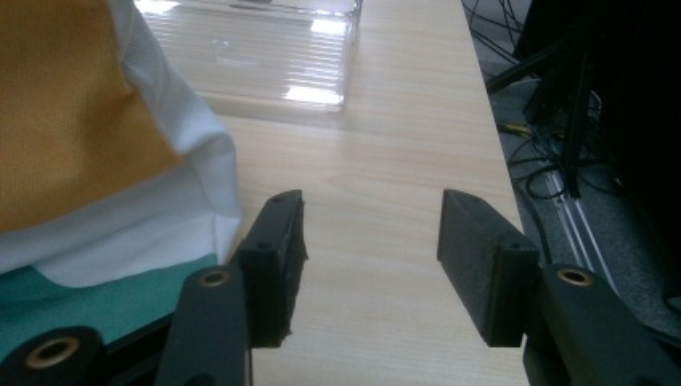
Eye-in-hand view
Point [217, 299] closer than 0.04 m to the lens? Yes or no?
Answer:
No.
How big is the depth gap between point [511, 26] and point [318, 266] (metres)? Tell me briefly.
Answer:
Just about 1.539 m.
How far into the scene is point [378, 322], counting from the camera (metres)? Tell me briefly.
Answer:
Around 0.179 m.
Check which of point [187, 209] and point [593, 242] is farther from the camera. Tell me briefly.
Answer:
Point [593, 242], by depth.
